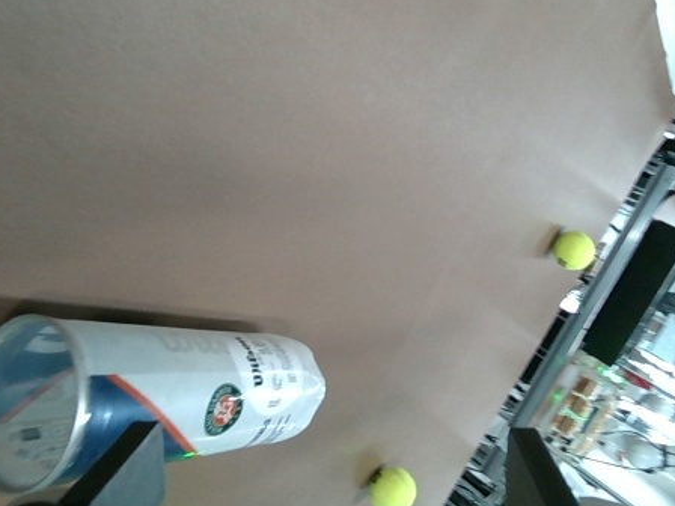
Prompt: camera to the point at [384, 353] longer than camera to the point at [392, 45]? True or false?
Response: True

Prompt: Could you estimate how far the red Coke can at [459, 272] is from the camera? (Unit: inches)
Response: I can't find the red Coke can in this picture.

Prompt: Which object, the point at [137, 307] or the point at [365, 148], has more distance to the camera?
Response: The more distant is the point at [365, 148].

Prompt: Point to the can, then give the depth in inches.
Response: [174, 381], 12 inches

